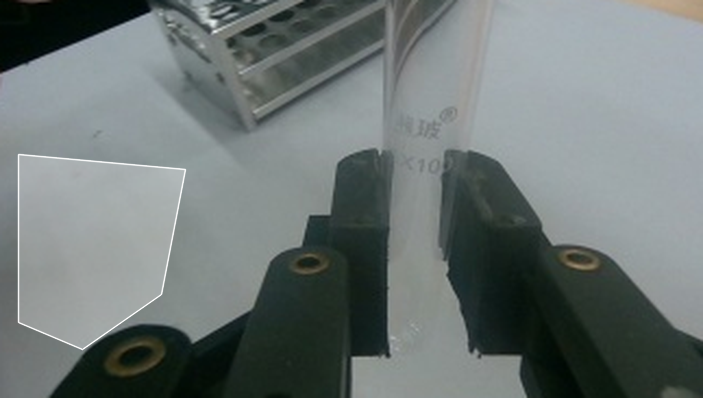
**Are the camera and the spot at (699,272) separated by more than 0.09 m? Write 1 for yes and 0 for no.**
1

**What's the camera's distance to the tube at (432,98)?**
0.065 m

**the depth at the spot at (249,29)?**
0.285 m

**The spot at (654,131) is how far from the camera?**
0.264 m

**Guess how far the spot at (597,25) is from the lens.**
0.344 m

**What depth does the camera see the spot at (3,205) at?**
0.302 m

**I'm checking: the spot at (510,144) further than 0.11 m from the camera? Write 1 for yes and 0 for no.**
1

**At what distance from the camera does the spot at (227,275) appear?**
0.242 m

